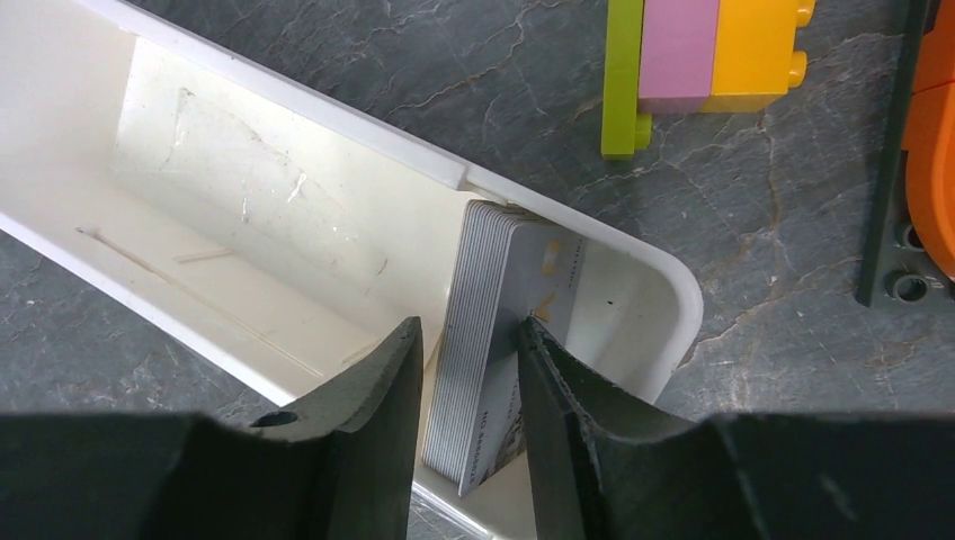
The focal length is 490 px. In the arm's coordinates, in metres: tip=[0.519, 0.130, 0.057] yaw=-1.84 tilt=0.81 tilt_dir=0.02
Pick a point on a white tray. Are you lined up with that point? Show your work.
White tray: at (250, 210)
Spot straight below the gripper: (469, 326)
Error right in the image ~ -0.117 m
Error up in the image ~ 0.035 m
Image right, in the arm's axes = (cos(yaw), sin(yaw)) = (cos(-1.84), sin(-1.84)) = (-0.266, -0.964)
Image up, in the arm's axes = (-sin(yaw), cos(yaw)) = (0.964, -0.266)
Move = error right * image right + error up * image up = -0.117 * (-0.266, -0.964) + 0.035 * (0.964, -0.266) = (0.065, 0.103) m
Goal = tip + move = (0.519, 0.130) + (0.065, 0.103) = (0.584, 0.233) m
Length of the move = sqrt(0.065**2 + 0.103**2) = 0.122 m
Lined up (within 0.02 m)? 0.122 >= 0.02, so no
